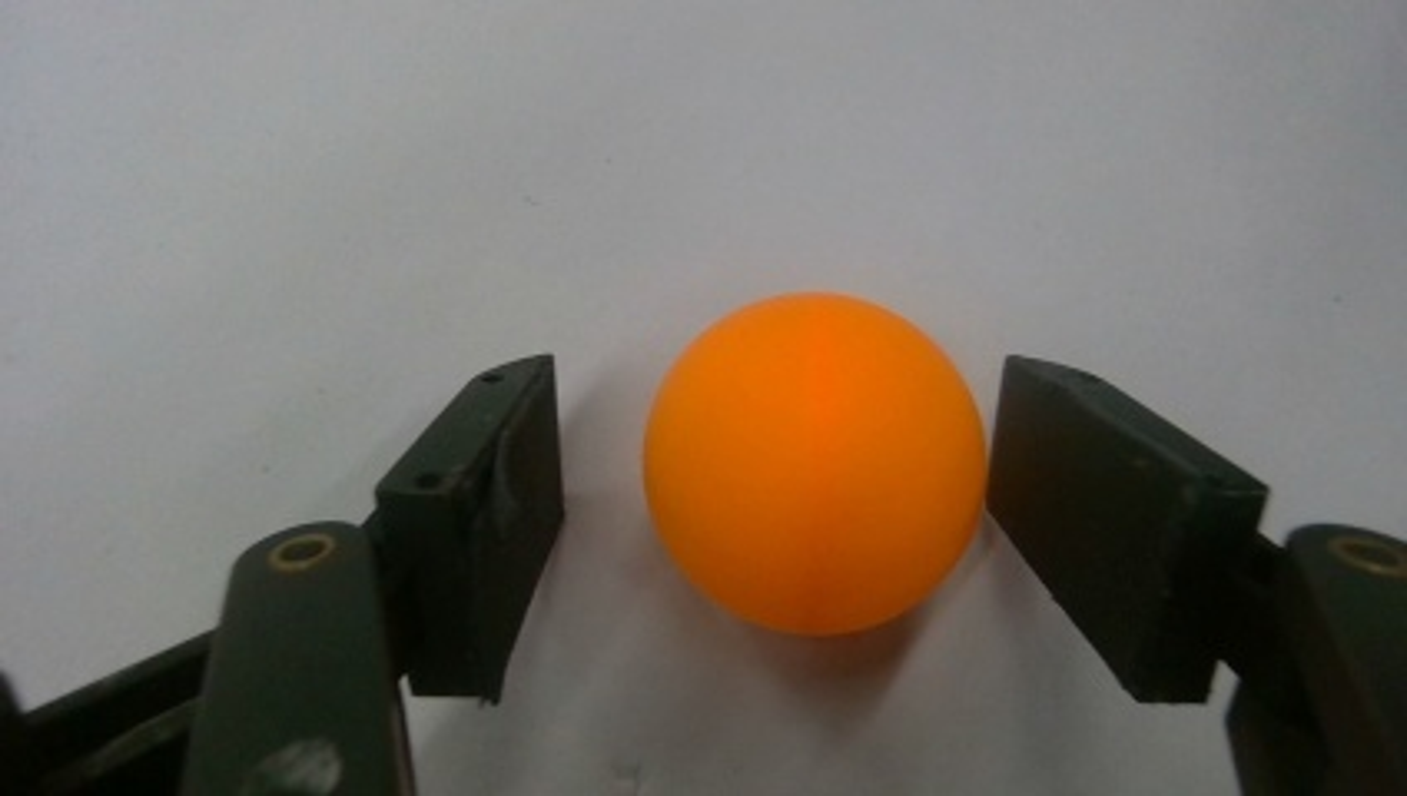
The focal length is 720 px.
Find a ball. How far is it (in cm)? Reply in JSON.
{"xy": [814, 462], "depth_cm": 7.2}
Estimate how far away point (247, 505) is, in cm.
10.3
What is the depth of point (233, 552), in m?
0.10
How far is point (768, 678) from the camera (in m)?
0.10
